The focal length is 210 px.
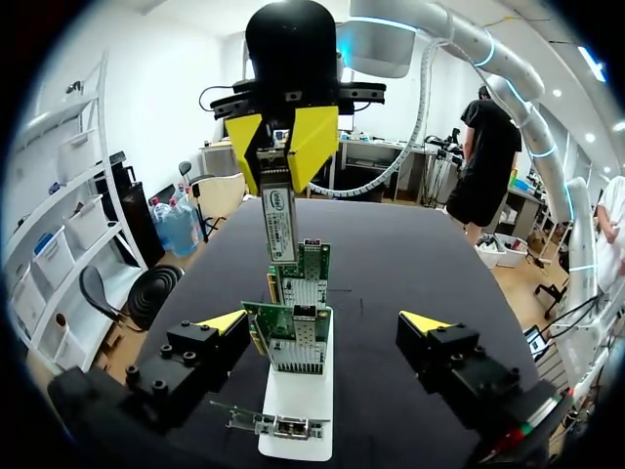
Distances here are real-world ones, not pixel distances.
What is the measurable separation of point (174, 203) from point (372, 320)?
1.776m

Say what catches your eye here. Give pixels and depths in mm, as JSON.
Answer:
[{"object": "optical module", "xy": [280, 223], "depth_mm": 93}]

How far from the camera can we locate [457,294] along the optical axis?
0.328m

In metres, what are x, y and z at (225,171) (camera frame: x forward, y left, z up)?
(2.804, 1.499, 1.044)

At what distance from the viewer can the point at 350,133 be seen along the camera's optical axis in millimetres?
2366

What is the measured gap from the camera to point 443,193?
203.7cm

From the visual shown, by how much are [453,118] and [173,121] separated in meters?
3.622

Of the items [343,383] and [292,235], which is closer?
[292,235]

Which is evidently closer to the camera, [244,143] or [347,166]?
[244,143]

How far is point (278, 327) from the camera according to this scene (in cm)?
15.1

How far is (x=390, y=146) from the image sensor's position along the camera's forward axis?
7.093ft

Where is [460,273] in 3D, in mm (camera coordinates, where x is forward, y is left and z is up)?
(378, -307, -76)

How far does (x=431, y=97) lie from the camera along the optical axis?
2054mm

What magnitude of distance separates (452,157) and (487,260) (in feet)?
3.626

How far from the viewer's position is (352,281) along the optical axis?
14.29 inches

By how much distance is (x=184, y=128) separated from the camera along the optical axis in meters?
1.854

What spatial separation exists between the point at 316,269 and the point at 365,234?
0.305 meters

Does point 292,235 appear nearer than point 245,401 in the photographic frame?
Yes
